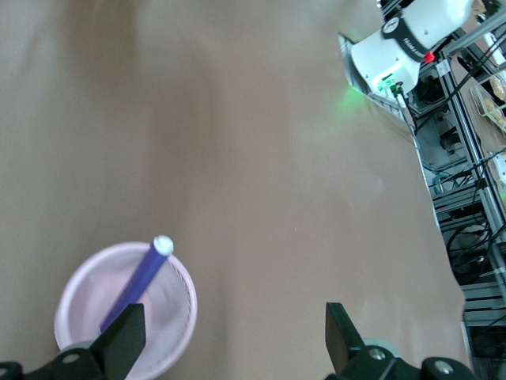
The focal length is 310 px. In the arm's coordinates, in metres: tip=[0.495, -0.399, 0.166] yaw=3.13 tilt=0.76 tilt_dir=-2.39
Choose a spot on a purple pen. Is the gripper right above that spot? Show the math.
Purple pen: at (162, 245)
Where the gripper would land: (165, 316)
Error right in the picture ≈ -0.033 m
Error up in the picture ≈ 0.039 m
Picture right, in the arm's axes = (cos(yaw), sin(yaw)) = (cos(3.13), sin(3.13)) = (-1.000, 0.012)
Picture up, in the arm's axes = (-sin(yaw), cos(yaw)) = (-0.012, -1.000)
Move = error right × picture right + error up × picture up = -0.033 × (-1.000, 0.012) + 0.039 × (-0.012, -1.000) = (0.033, -0.039) m
New position = tip + move = (0.495, -0.399) + (0.033, -0.039) = (0.528, -0.438) m
Distance to move = √(0.033² + (-0.039)²) = 0.051 m
Lined up (within 0.02 m)? 0.051 ≥ 0.02, so no
